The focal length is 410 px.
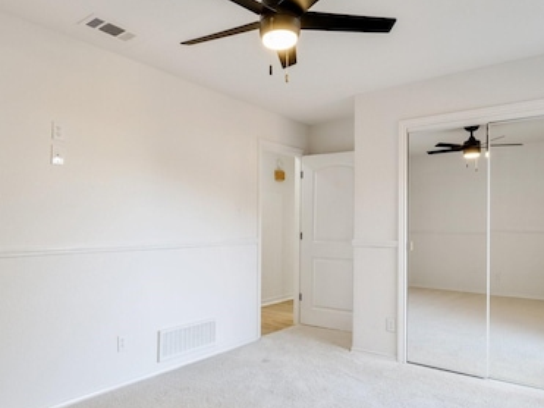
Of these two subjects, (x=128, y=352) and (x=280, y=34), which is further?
(x=128, y=352)

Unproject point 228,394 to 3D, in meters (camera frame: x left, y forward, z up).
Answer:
(0.33, 2.96, -1.42)

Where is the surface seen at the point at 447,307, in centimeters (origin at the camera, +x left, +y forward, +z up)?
(-158, 371, -94)

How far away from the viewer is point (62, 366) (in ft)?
9.00

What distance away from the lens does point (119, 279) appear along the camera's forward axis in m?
3.16

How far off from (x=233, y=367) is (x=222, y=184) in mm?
1766

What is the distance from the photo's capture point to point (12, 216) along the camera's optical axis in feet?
8.45

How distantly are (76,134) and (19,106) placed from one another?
40 centimetres

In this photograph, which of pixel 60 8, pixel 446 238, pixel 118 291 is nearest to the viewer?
pixel 60 8

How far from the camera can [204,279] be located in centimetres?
392

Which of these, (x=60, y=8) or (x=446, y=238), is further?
(x=446, y=238)

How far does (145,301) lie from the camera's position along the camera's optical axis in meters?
3.35

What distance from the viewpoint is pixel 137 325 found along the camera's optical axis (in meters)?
3.26

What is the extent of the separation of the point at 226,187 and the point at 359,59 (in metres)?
1.73

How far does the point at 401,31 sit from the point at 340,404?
8.50 ft

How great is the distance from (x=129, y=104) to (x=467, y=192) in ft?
9.62

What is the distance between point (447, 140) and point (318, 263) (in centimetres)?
211

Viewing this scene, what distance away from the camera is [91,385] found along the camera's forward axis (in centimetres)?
291

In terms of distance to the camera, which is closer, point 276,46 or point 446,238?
point 276,46

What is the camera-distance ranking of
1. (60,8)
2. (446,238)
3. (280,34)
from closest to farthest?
(280,34), (60,8), (446,238)

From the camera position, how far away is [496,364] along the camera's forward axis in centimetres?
340

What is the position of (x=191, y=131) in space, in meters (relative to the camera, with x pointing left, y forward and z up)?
(0.75, 3.87, 0.66)

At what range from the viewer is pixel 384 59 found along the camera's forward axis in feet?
11.1
